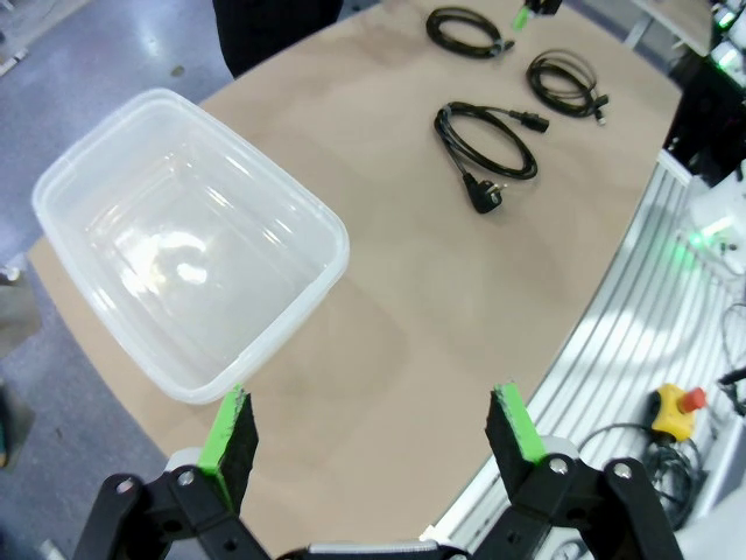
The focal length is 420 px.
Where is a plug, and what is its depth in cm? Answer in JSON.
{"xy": [485, 197], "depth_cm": 50.2}
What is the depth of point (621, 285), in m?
0.683
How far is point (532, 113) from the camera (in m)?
0.585
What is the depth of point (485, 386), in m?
0.443
